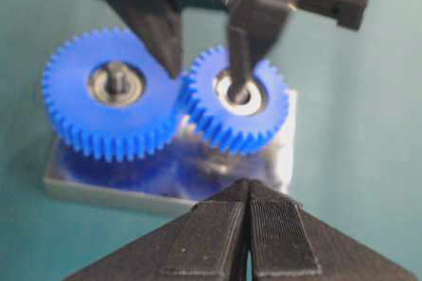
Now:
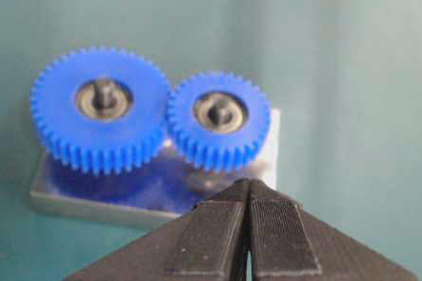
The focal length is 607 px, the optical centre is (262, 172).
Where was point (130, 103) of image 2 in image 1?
[143, 87]
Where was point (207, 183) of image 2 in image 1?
[221, 168]
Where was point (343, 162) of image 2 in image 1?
[362, 144]
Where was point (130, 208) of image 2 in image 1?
[144, 194]
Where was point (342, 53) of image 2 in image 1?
[362, 30]
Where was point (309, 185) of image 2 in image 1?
[326, 168]
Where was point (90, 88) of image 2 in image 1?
[103, 72]
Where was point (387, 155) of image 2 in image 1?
[407, 137]
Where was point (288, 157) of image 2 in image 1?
[305, 140]
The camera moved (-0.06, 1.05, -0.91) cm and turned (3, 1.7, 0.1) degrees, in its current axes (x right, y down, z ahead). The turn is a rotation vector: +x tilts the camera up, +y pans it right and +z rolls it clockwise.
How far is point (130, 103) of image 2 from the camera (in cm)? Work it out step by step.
In image 1: (143, 87)
Lens distortion: small
With the camera's turn undone = (143, 87) rotated by (-3, -1.7, -0.1) degrees = (125, 119)
Shift in y = 119 - 103 = 16 px
Pixels from centre = 119 - 172 = -53 px
Depth = (focal length × move down - pixels from centre × move ahead) / shift = (607 × 1.05 - (-53) × (-0.91)) / 16 = (637.35 - 48.23) / 16 = 589.12 / 16 = 36.8 cm
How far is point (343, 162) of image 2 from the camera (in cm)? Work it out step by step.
In image 1: (362, 144)
Lens distortion: small
With the camera's turn undone = (362, 144) rotated by (-3, -1.7, -0.1) degrees = (343, 176)
Shift in y = 176 - 162 = 14 px
Pixels from centre = 176 - 172 = 4 px
Depth = (focal length × move down - pixels from centre × move ahead) / shift = (607 × 1.05 - 4 × (-0.91)) / 14 = (637.35 - (-3.64)) / 14 = 640.99 / 14 = 45.8 cm
